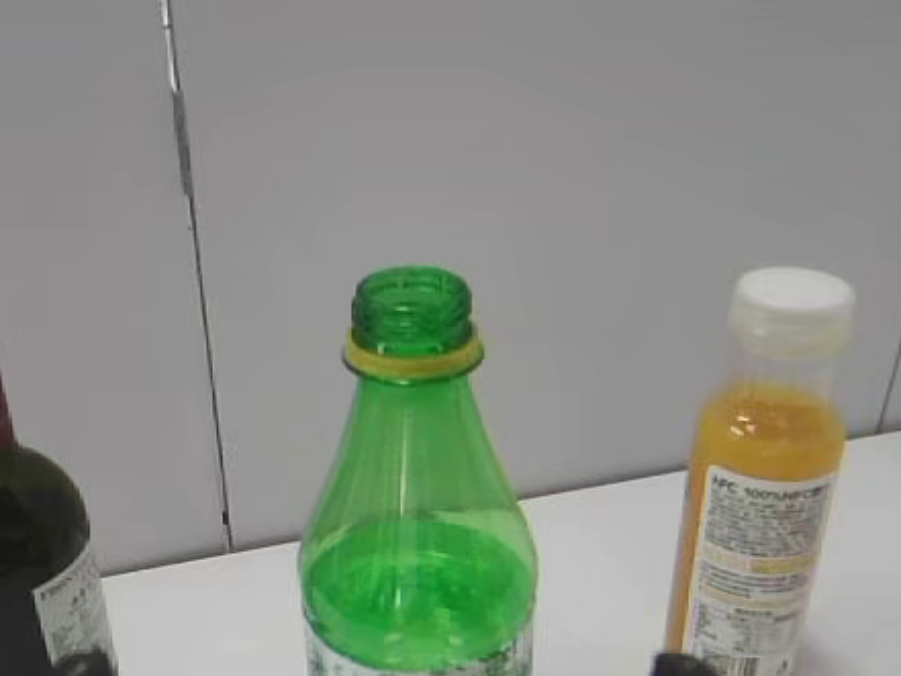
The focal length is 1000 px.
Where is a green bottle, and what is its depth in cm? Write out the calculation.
Location: (417, 546)
Opposite edges: (307, 623), (530, 623)
Span in pixels = 530 − 307 = 223 px
Real span ≈ 5.4 cm
Depth = focal length × real span / span in pixels = 1000 × 5.4 / 223 = 24.2 cm
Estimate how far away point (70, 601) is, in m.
0.319
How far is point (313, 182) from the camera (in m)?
0.458
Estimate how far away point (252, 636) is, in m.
0.440
